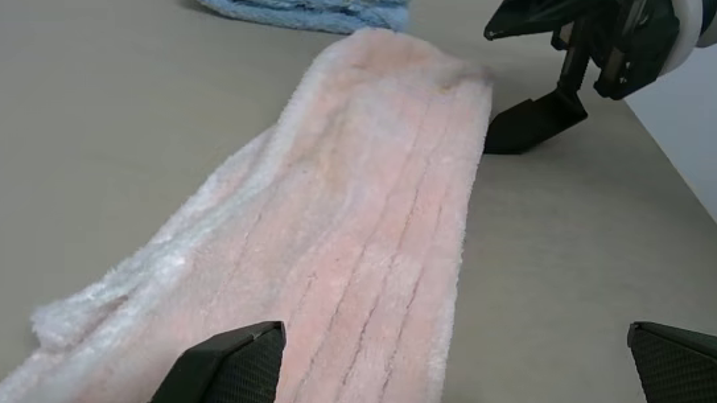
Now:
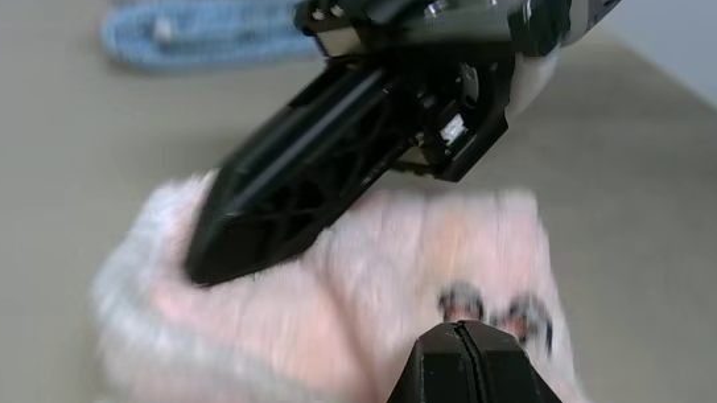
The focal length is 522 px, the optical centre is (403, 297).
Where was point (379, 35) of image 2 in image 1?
moved
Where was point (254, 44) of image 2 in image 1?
[308, 11]
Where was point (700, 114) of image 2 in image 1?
[651, 157]
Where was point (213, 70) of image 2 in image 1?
[268, 23]
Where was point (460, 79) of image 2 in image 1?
moved
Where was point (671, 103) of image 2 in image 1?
[632, 143]
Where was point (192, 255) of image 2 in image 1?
moved
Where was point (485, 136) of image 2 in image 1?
moved
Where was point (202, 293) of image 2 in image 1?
moved
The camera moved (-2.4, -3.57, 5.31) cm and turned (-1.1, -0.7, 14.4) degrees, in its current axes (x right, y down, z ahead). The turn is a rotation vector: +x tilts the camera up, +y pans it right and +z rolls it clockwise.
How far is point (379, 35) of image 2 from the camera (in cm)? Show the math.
In image 1: it moved, so can't triangulate
Depth ≈ 13.2 cm
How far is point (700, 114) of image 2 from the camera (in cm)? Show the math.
In image 1: (651, 157)
Lens distortion: small
With the camera's turn undone = (651, 157) rotated by (1.1, 0.7, -14.4) degrees = (616, 87)
Disparity in x = 616 - 700 = -84 px
Pixels from centre = 616 - 403 = 213 px
Depth = (focal length · move right - pixels from centre · move ahead) / disparity = (522 · (-2.4) - 213 · 5.31) / (-84) = (-1252.8 - 1131.03) / (-84) = -2383.83 / (-84) = 28.4 cm
